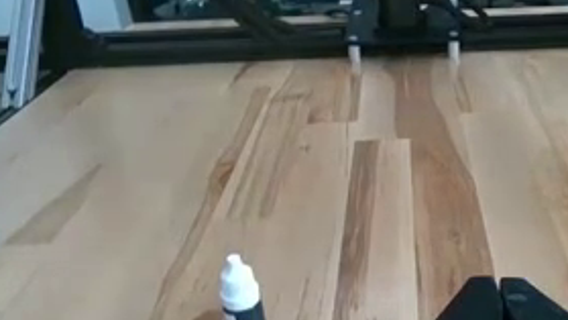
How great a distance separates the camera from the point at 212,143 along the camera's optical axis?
1.853 feet

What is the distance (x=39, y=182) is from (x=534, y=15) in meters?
0.52

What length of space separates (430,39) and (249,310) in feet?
1.50

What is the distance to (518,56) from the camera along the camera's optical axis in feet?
2.22

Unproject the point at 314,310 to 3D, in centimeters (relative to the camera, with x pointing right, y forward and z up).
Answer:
(1.7, 35.0, -7.9)

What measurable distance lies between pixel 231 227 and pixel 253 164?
0.298 ft

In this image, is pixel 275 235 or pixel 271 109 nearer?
pixel 275 235

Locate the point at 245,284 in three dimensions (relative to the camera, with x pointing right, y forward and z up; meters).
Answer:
(-0.017, 0.325, -0.059)

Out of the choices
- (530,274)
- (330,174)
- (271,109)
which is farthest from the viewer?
(271,109)

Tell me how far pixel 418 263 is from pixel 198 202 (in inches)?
6.74

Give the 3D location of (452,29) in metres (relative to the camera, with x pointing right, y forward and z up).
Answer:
(0.180, 0.693, 0.140)

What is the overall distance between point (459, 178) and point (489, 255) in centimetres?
9.8

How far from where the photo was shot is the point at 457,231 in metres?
0.40

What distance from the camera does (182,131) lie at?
1.954ft

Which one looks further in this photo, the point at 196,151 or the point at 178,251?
the point at 196,151

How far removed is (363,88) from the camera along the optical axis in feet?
2.09

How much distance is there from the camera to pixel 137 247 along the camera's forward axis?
43.5 centimetres

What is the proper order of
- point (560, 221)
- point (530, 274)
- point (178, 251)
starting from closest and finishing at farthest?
point (530, 274), point (560, 221), point (178, 251)

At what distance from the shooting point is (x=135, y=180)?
52.3 centimetres

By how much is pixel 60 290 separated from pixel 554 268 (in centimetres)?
27.9

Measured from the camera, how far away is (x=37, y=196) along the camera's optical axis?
0.52m

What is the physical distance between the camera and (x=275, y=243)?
415mm

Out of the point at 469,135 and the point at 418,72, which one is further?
the point at 418,72
